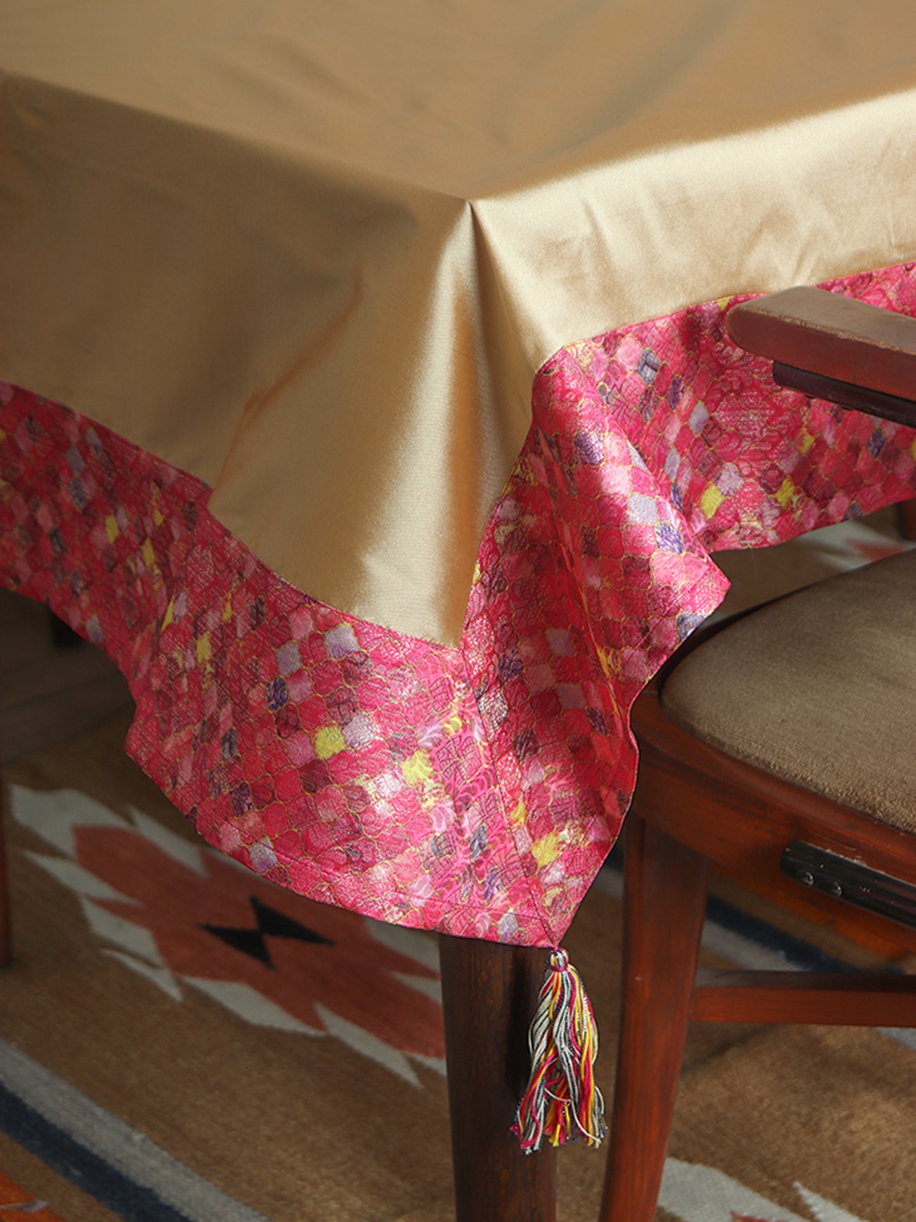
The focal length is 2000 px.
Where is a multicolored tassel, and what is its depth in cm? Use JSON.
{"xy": [561, 1063], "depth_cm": 98.1}
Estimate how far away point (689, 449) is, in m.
0.964
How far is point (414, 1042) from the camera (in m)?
1.302
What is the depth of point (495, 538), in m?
0.910
